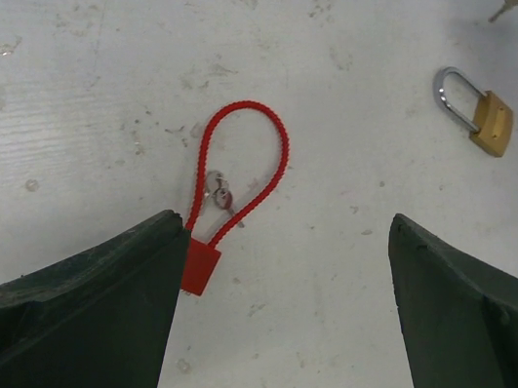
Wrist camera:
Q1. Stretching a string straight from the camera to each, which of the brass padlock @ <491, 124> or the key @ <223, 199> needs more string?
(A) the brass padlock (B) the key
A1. (A) the brass padlock

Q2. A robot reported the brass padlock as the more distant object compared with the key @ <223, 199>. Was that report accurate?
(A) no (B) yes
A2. (B) yes

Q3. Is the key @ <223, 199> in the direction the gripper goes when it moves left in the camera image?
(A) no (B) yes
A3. (B) yes

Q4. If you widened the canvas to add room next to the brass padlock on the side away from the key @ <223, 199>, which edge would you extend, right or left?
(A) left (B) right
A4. (B) right

